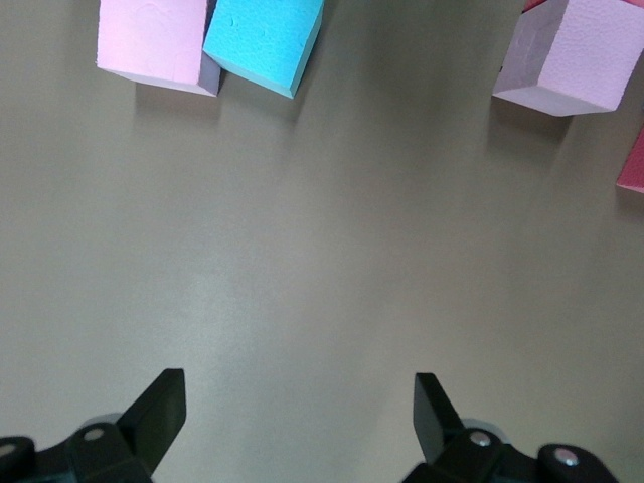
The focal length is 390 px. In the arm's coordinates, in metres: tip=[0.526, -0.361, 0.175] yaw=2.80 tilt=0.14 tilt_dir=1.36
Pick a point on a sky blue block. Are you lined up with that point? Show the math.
Sky blue block: at (260, 39)
Spot straight below the gripper: (309, 269)
Offset right in the image ≈ -0.025 m
Offset up in the image ≈ 0.168 m
Image right, in the arm's axes = (cos(yaw), sin(yaw)) = (cos(2.80), sin(2.80)) = (-0.942, 0.335)
Image up, in the arm's axes = (-sin(yaw), cos(yaw)) = (-0.335, -0.942)
Move = offset right × image right + offset up × image up = -0.025 × (-0.942, 0.335) + 0.168 × (-0.335, -0.942) = (-0.033, -0.167) m
New position = tip + move = (0.526, -0.361) + (-0.033, -0.167) = (0.493, -0.528) m
Length of the move = √((-0.033)² + (-0.167)²) = 0.170 m
Lined up (within 0.02 m)? 0.170 ≥ 0.02, so no
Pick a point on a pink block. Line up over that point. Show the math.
Pink block: at (151, 39)
Spot straight below the gripper: (309, 269)
Offset right in the image ≈ -0.092 m
Offset up in the image ≈ 0.169 m
Image right, in the arm's axes = (cos(yaw), sin(yaw)) = (cos(2.80), sin(2.80)) = (-0.942, 0.335)
Image up, in the arm's axes = (-sin(yaw), cos(yaw)) = (-0.335, -0.942)
Move = offset right × image right + offset up × image up = -0.092 × (-0.942, 0.335) + 0.169 × (-0.335, -0.942) = (0.030, -0.190) m
New position = tip + move = (0.526, -0.361) + (0.030, -0.190) = (0.556, -0.551) m
Length of the move = √(0.030² + (-0.190)²) = 0.192 m
Already lined up (within 0.02 m)? 0.192 ≥ 0.02, so no
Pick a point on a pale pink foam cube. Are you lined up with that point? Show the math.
Pale pink foam cube: at (576, 49)
Spot straight below the gripper: (309, 269)
Offset right in the image ≈ 0.174 m
Offset up in the image ≈ 0.161 m
Image right, in the arm's axes = (cos(yaw), sin(yaw)) = (cos(2.80), sin(2.80)) = (-0.942, 0.335)
Image up, in the arm's axes = (-sin(yaw), cos(yaw)) = (-0.335, -0.942)
Move = offset right × image right + offset up × image up = 0.174 × (-0.942, 0.335) + 0.161 × (-0.335, -0.942) = (-0.218, -0.093) m
New position = tip + move = (0.526, -0.361) + (-0.218, -0.093) = (0.308, -0.454) m
Length of the move = √((-0.218)² + (-0.093)²) = 0.237 m
Lined up (within 0.02 m)? 0.237 ≥ 0.02, so no
